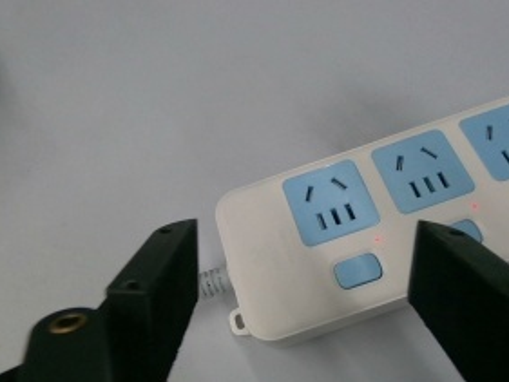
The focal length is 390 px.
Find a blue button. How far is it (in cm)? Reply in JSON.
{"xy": [357, 270], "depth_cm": 15.6}
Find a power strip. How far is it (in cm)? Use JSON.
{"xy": [504, 172], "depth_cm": 16.5}
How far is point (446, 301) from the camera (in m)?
0.086
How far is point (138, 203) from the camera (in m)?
0.220
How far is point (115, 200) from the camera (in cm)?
22.4
